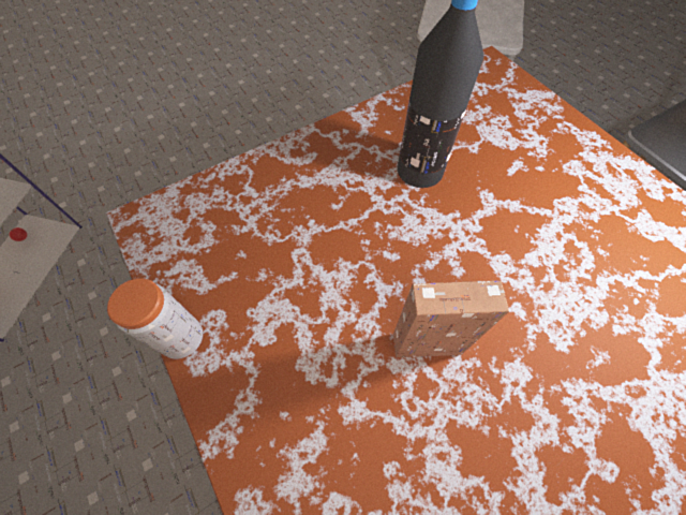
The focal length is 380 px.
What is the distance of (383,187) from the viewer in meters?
0.693

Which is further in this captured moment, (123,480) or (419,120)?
(123,480)

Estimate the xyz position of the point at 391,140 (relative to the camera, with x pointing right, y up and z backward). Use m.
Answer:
(0.097, 0.234, -0.750)

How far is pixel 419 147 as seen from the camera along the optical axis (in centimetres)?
61.0

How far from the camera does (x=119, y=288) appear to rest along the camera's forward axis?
17.20 inches

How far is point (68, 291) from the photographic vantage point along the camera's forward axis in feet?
5.051

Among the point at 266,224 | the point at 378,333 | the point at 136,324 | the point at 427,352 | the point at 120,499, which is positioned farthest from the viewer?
the point at 120,499

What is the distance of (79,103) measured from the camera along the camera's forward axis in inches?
81.64

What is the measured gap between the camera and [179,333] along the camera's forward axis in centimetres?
48.6

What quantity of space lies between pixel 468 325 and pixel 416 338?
68 millimetres

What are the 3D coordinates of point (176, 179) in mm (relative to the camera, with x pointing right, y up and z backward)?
(-805, 375, -1816)

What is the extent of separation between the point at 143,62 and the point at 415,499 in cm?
263.1

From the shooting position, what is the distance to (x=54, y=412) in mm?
1320

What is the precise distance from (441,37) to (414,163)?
0.681 feet

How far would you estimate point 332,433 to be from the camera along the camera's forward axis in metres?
0.498

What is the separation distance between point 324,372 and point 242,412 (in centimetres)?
12.1

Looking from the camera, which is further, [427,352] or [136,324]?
[427,352]
